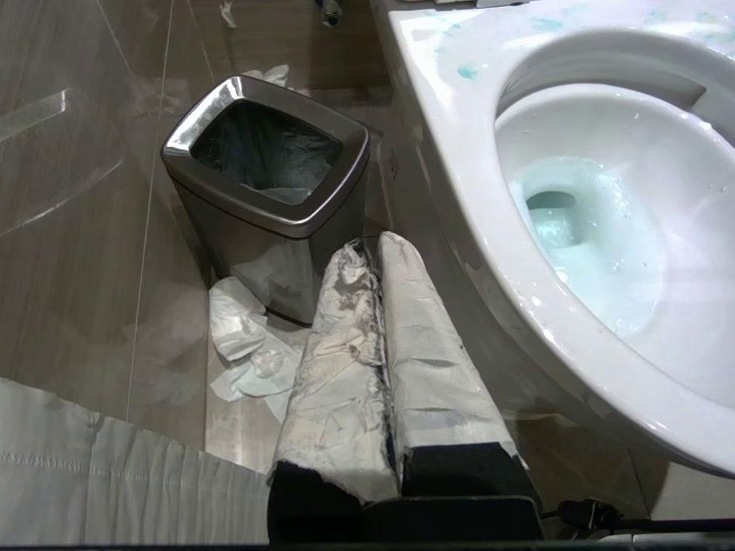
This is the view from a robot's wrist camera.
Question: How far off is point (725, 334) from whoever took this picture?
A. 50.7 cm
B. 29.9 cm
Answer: A. 50.7 cm

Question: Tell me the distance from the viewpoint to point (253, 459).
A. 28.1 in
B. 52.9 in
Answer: A. 28.1 in

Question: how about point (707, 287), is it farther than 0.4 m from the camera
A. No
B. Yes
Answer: B. Yes

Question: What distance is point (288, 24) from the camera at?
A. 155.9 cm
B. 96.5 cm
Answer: B. 96.5 cm

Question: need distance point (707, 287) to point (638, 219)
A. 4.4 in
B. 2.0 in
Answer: A. 4.4 in

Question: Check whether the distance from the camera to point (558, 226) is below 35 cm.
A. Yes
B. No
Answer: B. No

